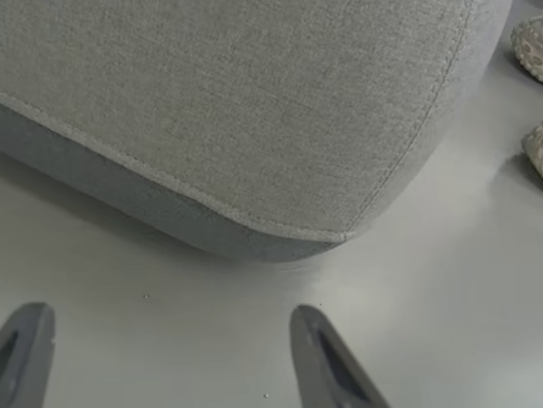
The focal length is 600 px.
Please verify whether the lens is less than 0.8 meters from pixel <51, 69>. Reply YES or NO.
YES
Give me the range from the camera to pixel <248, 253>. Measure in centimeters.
Approximately 45.0 centimeters.
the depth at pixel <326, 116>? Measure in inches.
Looks like 14.2 inches.
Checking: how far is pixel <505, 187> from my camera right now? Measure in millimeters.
Roughly 784 millimeters.
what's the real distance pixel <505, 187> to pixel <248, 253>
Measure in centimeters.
Close to 45.0 centimeters.
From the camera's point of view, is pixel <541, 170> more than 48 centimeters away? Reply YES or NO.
YES
